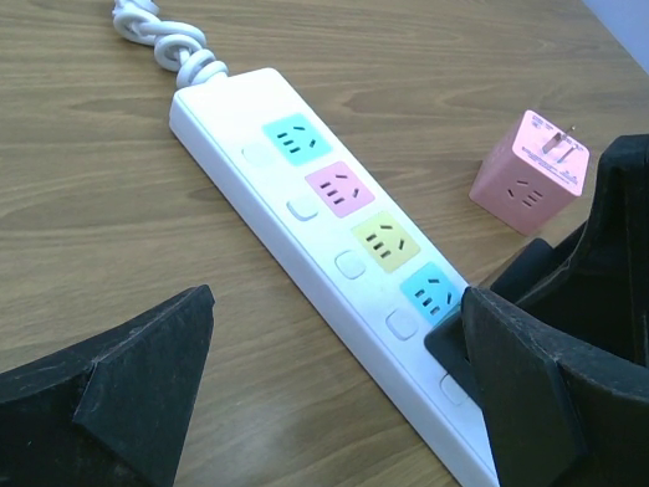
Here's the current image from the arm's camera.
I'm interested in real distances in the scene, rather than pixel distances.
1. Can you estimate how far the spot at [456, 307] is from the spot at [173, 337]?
I'd say 18.5 cm.
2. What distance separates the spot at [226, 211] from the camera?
Looks like 29.0 cm.
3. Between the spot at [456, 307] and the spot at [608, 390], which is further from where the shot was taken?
It would be the spot at [456, 307].
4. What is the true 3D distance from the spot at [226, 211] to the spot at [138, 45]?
That's roughly 14.4 cm.
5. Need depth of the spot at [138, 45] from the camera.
Approximately 33.9 cm.
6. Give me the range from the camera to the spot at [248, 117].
It's roughly 29.2 cm from the lens.
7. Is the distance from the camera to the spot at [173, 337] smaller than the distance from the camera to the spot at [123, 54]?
yes
